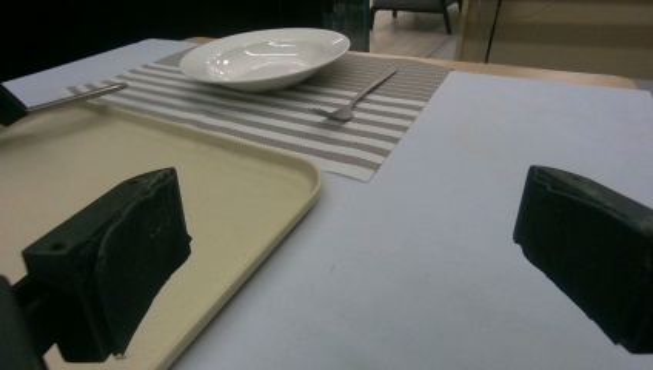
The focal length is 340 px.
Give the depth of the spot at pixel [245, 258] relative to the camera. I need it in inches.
About 7.8 inches.
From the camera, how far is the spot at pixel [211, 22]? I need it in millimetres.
Its depth is about 1074 millimetres.
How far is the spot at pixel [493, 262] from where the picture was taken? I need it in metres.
0.184 metres or so.
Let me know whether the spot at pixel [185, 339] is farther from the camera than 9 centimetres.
yes
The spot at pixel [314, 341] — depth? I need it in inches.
I'd estimate 6.2 inches.
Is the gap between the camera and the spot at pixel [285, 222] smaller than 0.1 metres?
no
